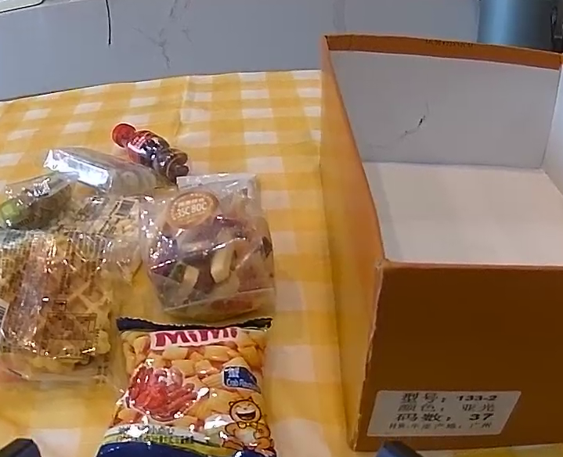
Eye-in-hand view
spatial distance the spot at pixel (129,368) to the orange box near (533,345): 199 mm
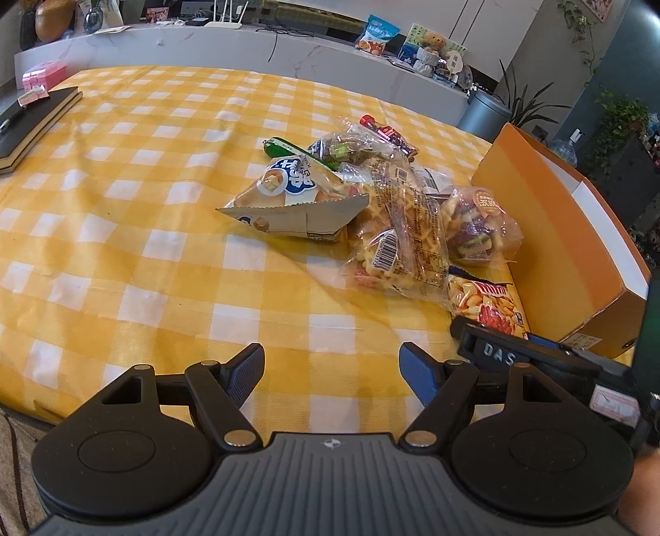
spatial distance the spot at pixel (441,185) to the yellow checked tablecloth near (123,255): 341 mm
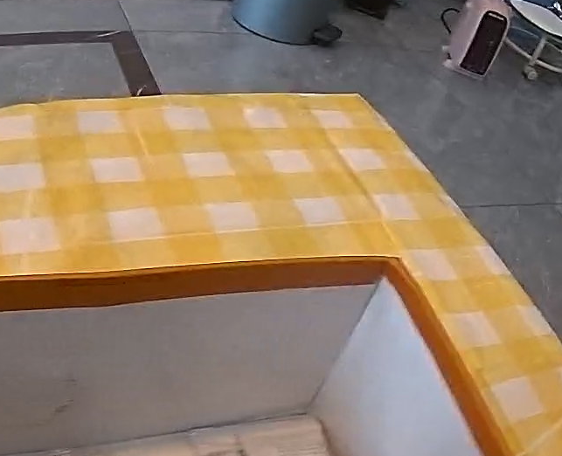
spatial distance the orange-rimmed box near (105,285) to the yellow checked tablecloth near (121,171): 214 mm
